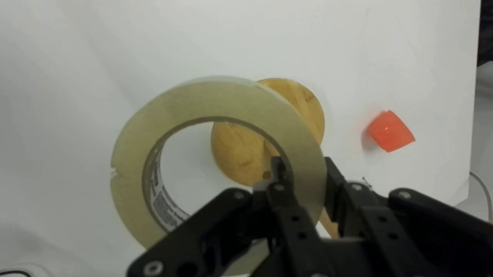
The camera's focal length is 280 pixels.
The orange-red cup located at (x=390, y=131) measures 5.5 cm across.
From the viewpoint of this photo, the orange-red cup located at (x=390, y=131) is 40.4 cm away.
